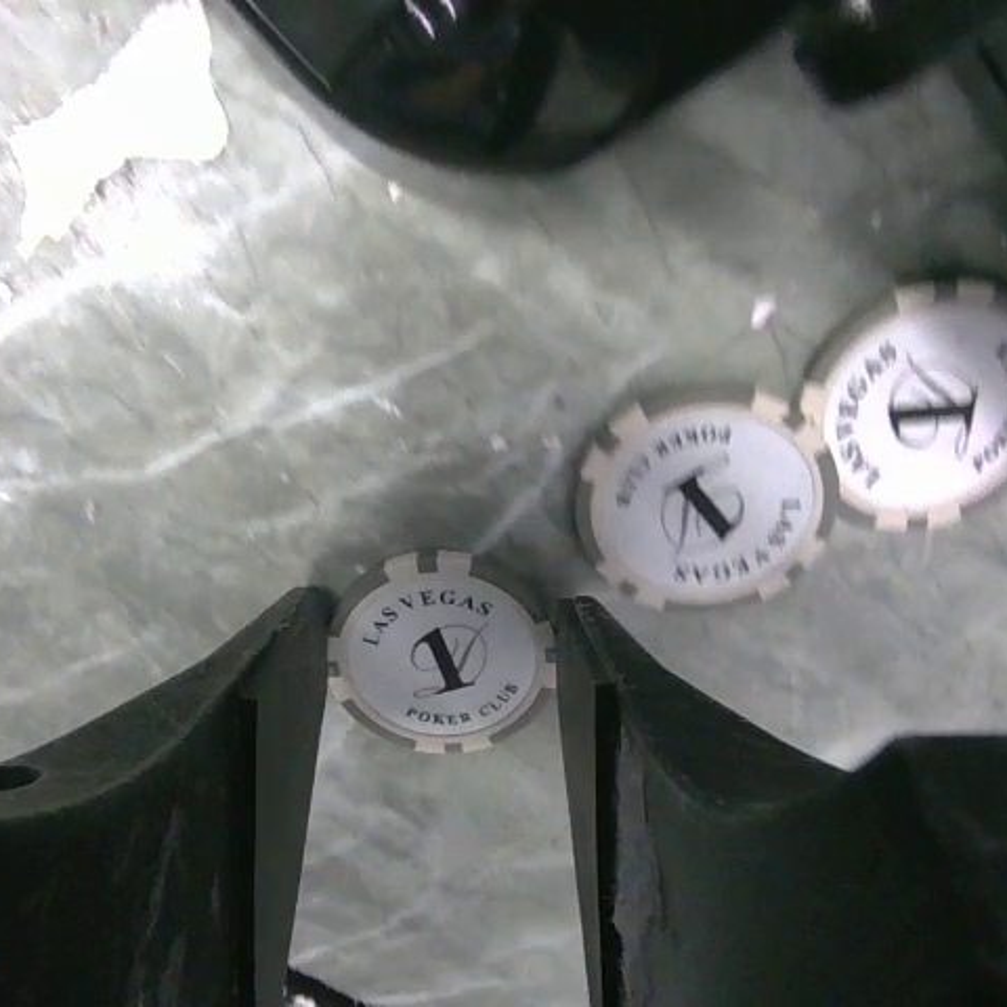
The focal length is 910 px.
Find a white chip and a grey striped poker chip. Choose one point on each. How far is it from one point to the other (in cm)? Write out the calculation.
White chip: pixel (708, 477), depth ≈ 14.0 cm
Grey striped poker chip: pixel (441, 640), depth ≈ 15.3 cm
Difference in the image plane ≈ 5.0 cm
Depth difference = 15.3 − 14.0 = 1.3 cm
Distance = √(difference in the image plane² + depth difference²) = √(5.0² + 1.3²) = 5.2 cm
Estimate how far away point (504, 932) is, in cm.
19.3
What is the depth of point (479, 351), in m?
0.13
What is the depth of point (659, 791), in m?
0.08
